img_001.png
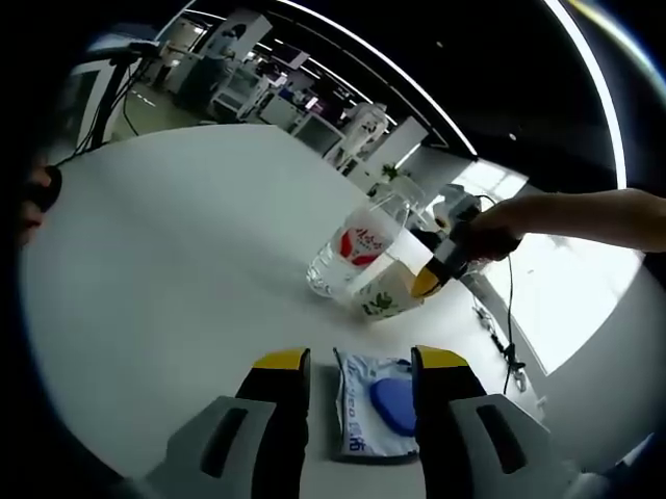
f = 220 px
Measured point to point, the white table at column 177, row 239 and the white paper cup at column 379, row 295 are 25.3 centimetres apart.
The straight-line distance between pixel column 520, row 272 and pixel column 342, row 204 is 265.8 centimetres.
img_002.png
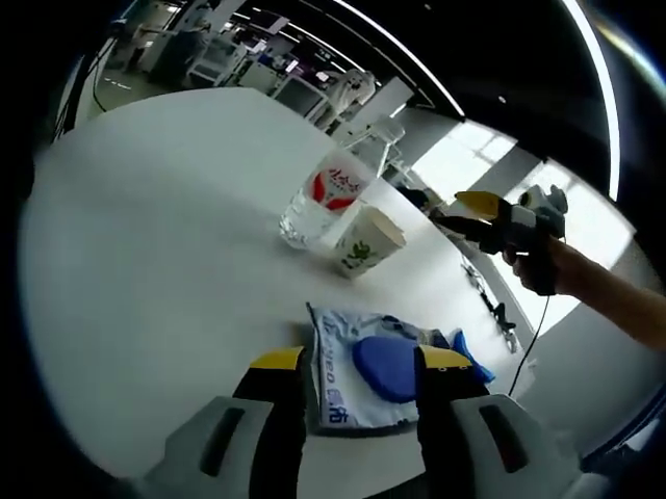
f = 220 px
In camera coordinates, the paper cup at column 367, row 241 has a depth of 25.2 centimetres.
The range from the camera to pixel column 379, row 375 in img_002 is 17.4 centimetres.
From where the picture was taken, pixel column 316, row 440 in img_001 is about 12.7 centimetres away.
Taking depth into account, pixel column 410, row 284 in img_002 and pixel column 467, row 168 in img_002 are 362.3 centimetres apart.
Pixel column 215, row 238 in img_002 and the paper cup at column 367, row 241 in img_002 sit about 16.3 centimetres from each other.
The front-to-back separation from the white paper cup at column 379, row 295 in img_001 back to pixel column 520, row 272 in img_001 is 191.4 centimetres.
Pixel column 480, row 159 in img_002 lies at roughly 301.9 centimetres from the camera.
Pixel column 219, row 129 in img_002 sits 29.6 centimetres from the camera.
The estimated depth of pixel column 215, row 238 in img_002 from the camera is 17.3 centimetres.
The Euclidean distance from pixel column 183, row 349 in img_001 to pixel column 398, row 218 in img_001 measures 23.5 centimetres.
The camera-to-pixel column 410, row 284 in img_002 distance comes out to 42.4 centimetres.
